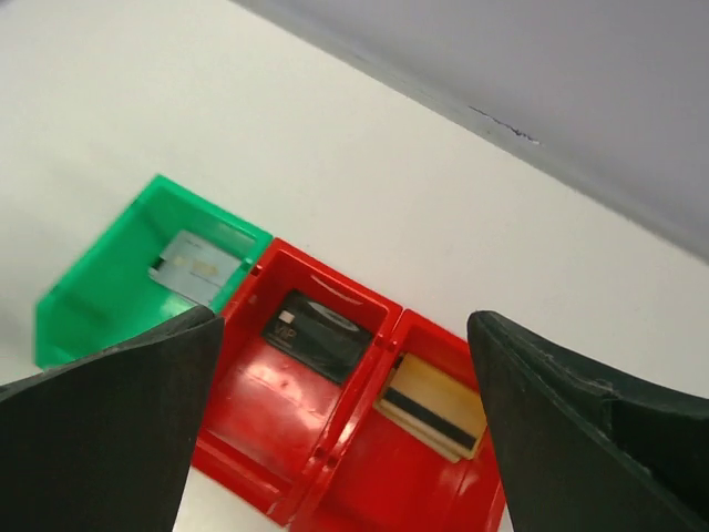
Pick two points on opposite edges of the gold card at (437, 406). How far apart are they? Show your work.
Physical span ≈ 6.0 cm
Opposite edges: (417, 439), (454, 380)
Apparent span = √((454 - 417)² + (439 - 380)²) = 70 px
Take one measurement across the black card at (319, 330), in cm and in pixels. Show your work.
Physical span ≈ 5.5 cm
Opposite edges: (300, 363), (332, 310)
Apparent span = √((332 - 300)² + (363 - 310)²) = 62 px
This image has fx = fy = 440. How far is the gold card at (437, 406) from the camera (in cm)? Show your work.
Depth = focal length · physical span / apparent span = 440 · 6.0 / 70 = 37.7 cm
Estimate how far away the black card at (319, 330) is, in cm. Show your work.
Depth = focal length · physical span / apparent span = 440 · 5.5 / 62 = 39.0 cm
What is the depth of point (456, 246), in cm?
45.3
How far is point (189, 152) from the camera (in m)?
0.475
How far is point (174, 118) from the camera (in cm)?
49.3
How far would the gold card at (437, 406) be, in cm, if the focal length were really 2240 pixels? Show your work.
Depth = focal length · physical span / apparent span = 2240 · 6.0 / 70 = 192.0 cm
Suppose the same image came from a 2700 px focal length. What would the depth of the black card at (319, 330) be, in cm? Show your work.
Depth = focal length · physical span / apparent span = 2700 · 5.5 / 62 = 239.5 cm
